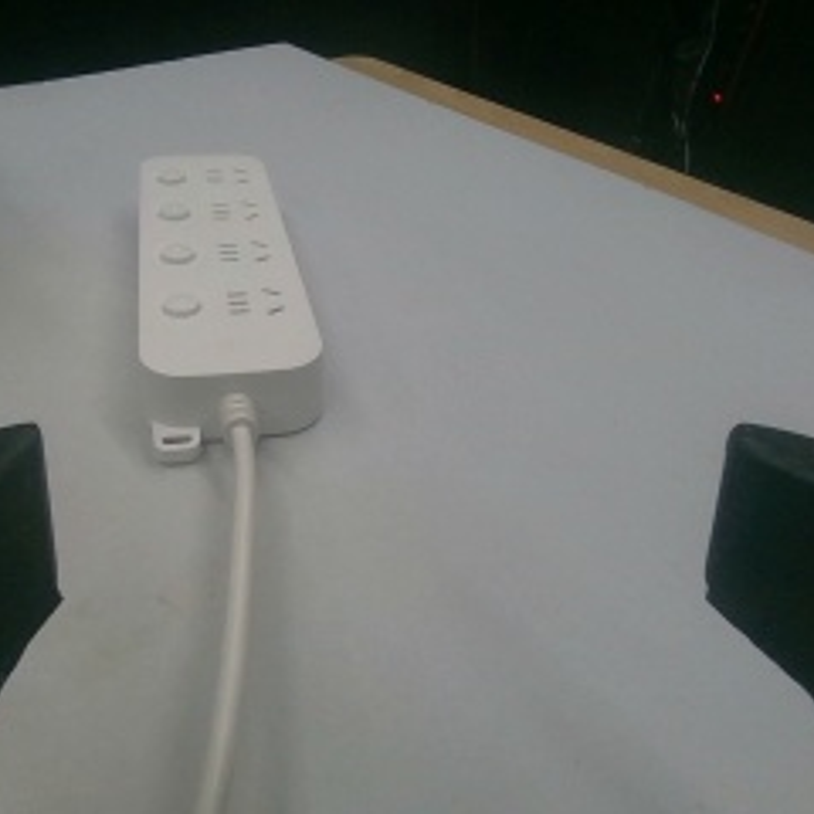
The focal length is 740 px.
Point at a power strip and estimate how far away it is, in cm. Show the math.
Location: (228, 340)
Endpoints: (140, 308), (310, 308)
Size in pixels = 310 − 140 = 170 px
Actual size ≈ 6.6 cm
Distance from the camera = focal length × actual size ÷ size in pixels = 740 × 6.6 ÷ 170 = 28.7 cm
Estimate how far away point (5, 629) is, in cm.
8.0
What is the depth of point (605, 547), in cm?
24.0
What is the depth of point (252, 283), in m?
0.302
